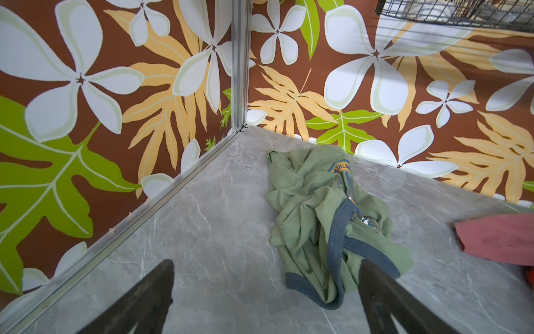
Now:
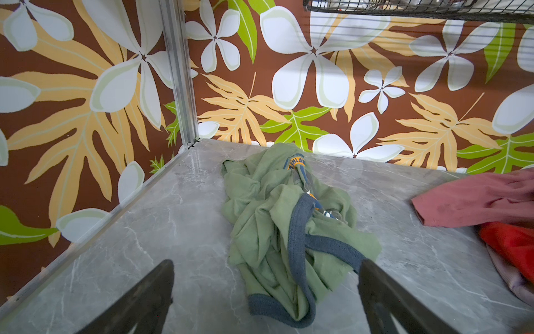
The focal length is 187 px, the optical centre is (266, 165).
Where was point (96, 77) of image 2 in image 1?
[179, 66]
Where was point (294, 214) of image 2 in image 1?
[337, 216]
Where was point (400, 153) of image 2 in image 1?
[452, 172]
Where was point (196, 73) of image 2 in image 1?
[254, 64]
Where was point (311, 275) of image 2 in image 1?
[344, 270]
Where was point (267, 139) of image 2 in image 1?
[310, 135]
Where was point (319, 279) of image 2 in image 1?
[350, 275]
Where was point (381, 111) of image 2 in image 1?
[439, 125]
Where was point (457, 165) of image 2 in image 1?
[521, 197]
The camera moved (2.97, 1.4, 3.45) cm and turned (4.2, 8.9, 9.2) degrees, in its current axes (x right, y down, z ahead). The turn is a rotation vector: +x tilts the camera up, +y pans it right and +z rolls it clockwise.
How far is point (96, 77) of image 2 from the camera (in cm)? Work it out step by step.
In image 1: (179, 66)
Lens distortion: small, but non-square pixels can throw off triangulation
Estimated depth ≈ 29.2 cm
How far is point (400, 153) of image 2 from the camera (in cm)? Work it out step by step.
In image 1: (452, 172)
Lens distortion: small
With the camera's turn undone = (452, 172) rotated by (-4.2, -8.9, -9.2) degrees = (402, 160)
Shift in y = 160 - 153 = 7 px, too small to triangulate
Estimated depth ≈ 49.7 cm
